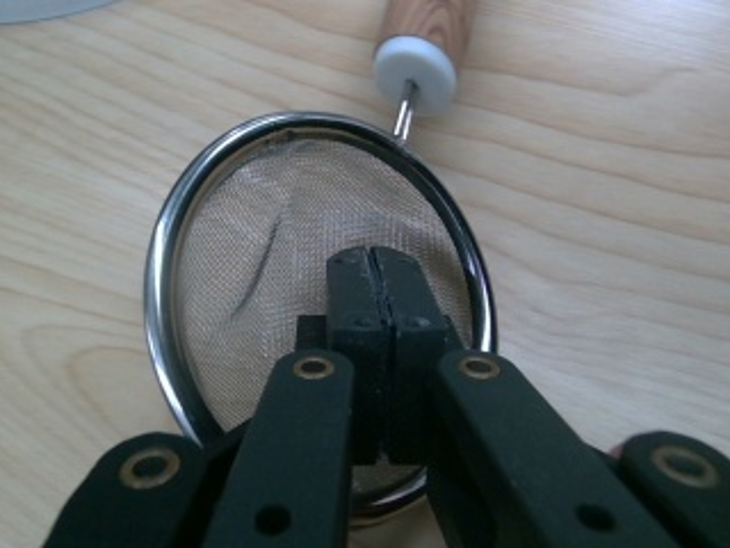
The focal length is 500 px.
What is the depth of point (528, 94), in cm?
12.7
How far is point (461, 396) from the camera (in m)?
0.066
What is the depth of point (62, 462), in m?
0.111
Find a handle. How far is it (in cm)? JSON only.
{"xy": [425, 28], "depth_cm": 11.2}
